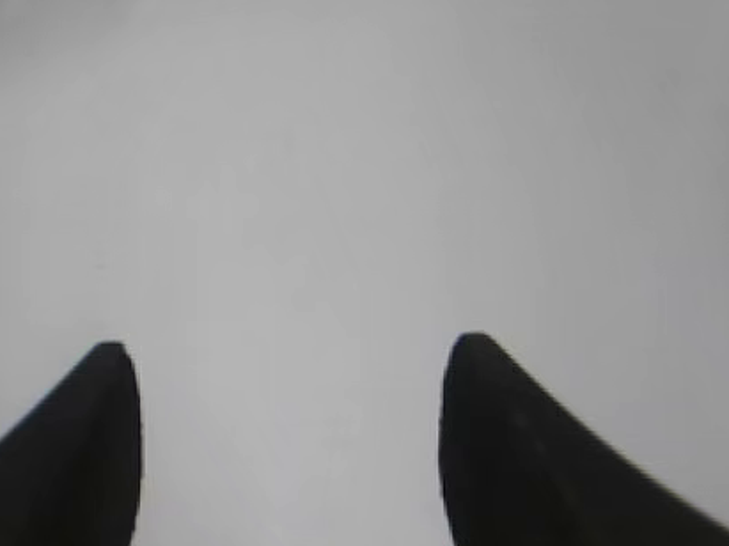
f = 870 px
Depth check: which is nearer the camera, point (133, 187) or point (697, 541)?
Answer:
Comparing point (133, 187) with point (697, 541), the nearer to the camera is point (697, 541).
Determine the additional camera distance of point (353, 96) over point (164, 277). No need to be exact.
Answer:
The front-to-back separation from point (164, 277) back to point (353, 96) is 6 cm.
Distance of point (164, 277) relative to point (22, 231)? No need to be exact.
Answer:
The 3D distance between point (22, 231) and point (164, 277) comes to 7 cm.
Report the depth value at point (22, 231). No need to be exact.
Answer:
Seen from the camera, point (22, 231) lies at a depth of 38 cm.
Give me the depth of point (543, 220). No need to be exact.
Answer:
From where the picture was taken, point (543, 220) is about 39 cm away.
